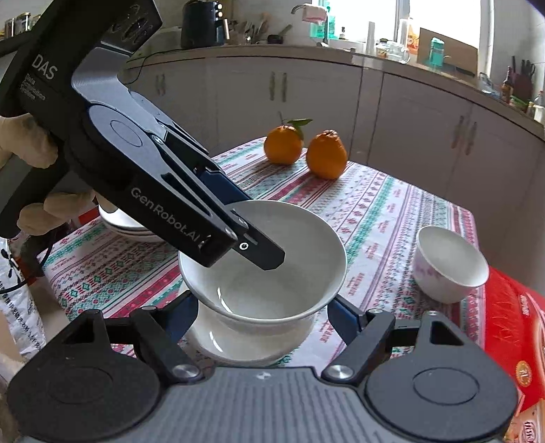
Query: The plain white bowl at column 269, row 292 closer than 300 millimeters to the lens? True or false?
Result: True.
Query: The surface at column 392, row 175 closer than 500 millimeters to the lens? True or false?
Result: False.
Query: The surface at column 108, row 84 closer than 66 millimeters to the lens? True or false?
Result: False.
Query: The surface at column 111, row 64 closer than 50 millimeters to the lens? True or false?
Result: False.
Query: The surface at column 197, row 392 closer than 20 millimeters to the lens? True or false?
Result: False.
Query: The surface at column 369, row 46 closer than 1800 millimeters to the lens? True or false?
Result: True.
